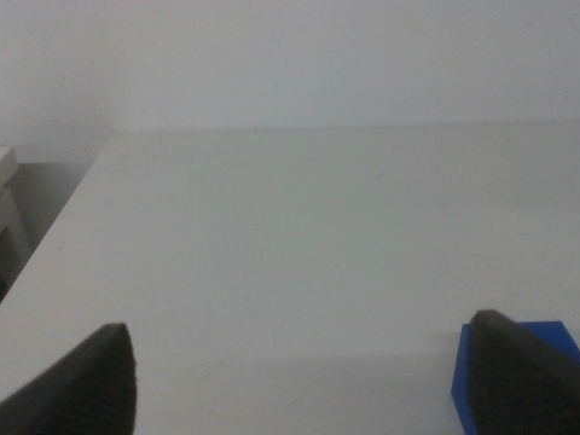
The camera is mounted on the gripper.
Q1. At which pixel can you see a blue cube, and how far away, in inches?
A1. (555, 331), 10.6 inches

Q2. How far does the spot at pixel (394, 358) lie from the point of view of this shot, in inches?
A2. 13.2

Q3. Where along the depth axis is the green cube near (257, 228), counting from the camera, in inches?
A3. No green cube in this image.

